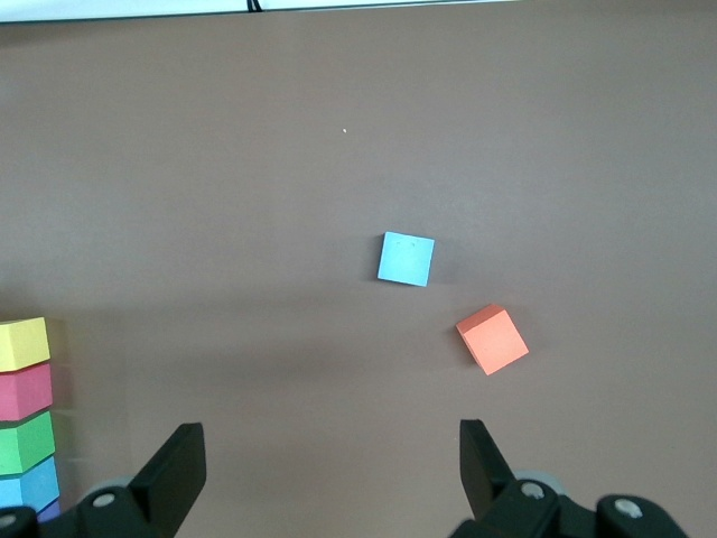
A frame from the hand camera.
Quick check: the loose light blue block located at (406, 258) wider than 4 inches? True or false? False.
To pick up the orange cube located at (492, 337), how wide is it across, in inches? Leave out the unit. 2.5
What distance separates the orange cube located at (492, 337) from the camera, in inches? Leave out the unit. 21.2
